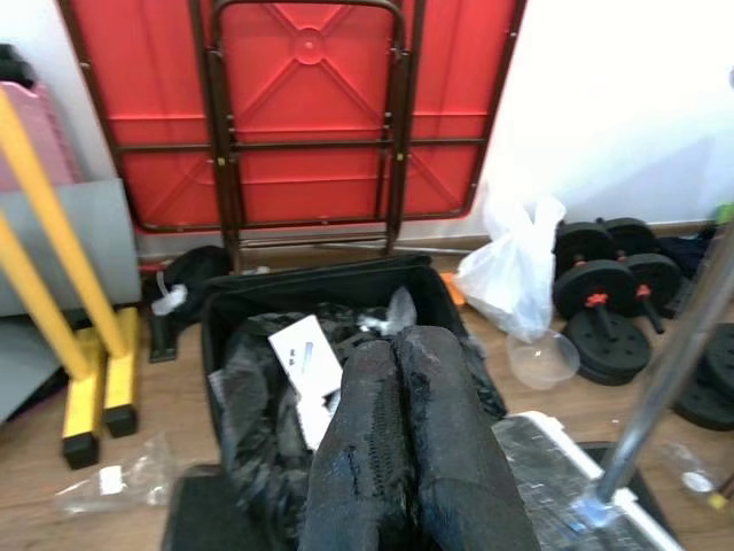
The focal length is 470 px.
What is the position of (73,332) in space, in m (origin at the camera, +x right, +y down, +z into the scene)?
(-0.677, 0.125, 1.053)

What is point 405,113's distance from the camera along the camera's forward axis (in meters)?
0.986

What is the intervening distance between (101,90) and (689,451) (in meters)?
1.420

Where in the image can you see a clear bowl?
(541, 359)

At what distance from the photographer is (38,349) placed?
3.154ft

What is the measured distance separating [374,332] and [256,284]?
267 mm

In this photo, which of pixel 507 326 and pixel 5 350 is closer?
pixel 5 350

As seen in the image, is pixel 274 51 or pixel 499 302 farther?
pixel 499 302

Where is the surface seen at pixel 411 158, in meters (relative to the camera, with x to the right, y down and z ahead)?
(0.093, -0.283, 1.126)

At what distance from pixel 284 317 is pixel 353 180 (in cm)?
38.7

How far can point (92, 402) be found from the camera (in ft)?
3.147

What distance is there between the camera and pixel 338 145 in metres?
1.062

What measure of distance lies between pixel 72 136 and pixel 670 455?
146.3 centimetres

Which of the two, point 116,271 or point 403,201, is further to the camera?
point 403,201

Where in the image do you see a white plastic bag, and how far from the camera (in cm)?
(518, 270), 119.2 cm

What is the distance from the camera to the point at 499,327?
123.6cm

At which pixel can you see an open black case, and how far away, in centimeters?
(265, 301), 93.2 centimeters

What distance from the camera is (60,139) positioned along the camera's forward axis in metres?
0.960

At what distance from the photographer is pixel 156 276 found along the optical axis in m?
1.212

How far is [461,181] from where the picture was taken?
120.0cm
